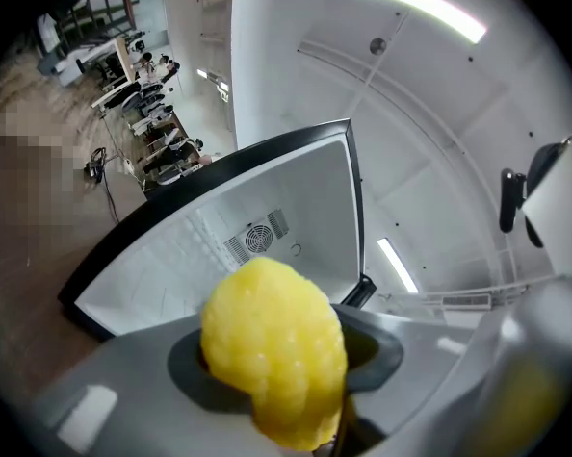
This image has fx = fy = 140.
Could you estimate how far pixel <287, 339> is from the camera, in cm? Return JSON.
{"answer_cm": 6.2}
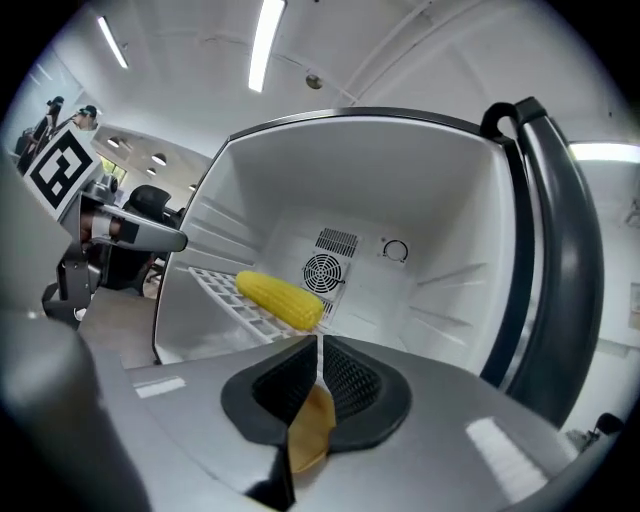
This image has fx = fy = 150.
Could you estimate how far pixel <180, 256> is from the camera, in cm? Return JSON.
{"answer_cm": 21.0}
